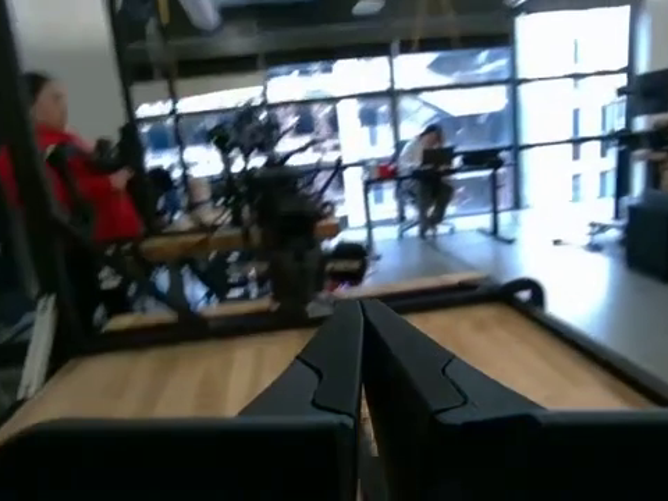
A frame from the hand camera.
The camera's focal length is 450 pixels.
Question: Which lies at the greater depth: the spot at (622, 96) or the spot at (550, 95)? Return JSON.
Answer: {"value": "spot at (550, 95)"}

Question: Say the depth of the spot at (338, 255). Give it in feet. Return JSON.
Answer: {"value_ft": 2.0}

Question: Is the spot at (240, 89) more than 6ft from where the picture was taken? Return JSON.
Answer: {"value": true}

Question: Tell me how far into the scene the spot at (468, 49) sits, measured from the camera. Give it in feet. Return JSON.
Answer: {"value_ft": 14.5}

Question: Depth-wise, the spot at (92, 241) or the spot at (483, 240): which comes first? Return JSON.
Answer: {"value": "spot at (92, 241)"}

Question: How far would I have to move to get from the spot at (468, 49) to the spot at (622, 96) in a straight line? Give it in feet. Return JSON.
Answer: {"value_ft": 4.7}

